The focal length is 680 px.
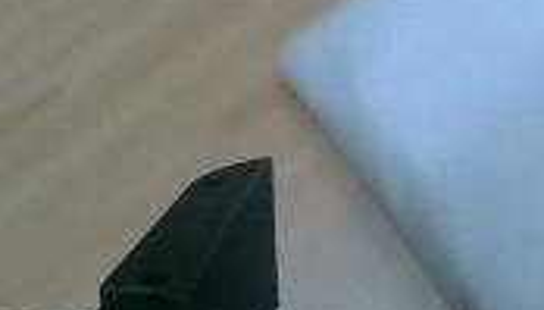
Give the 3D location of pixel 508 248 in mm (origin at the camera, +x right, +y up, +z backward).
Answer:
(50, -20, -138)

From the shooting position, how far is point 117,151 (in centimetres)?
20.2

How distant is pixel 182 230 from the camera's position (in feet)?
0.28

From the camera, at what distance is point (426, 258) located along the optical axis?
0.15 m

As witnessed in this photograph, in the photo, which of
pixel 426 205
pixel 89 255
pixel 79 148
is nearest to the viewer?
pixel 426 205

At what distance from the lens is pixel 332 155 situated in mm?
173

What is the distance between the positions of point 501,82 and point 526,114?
0.01 metres

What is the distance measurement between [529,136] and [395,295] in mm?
47

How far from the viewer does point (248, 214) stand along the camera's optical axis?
0.09 meters

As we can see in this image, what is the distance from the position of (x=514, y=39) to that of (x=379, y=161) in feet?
0.15

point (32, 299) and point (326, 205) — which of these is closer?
point (326, 205)

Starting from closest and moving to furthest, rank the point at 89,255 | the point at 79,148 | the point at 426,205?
1. the point at 426,205
2. the point at 89,255
3. the point at 79,148

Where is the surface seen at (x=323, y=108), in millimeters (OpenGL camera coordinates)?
(14, 12, -179)

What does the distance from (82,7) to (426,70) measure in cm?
12.7

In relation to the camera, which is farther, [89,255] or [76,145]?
[76,145]

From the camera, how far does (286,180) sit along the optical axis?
0.17 m

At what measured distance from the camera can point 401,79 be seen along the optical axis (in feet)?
0.55

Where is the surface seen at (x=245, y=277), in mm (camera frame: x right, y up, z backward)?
(-3, -16, -90)

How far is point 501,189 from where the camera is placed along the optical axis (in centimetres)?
14.4

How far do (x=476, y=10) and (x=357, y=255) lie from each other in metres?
0.07

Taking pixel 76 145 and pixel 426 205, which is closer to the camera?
pixel 426 205

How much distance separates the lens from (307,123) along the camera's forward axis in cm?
18.0

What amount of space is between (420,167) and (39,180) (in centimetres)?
11.3
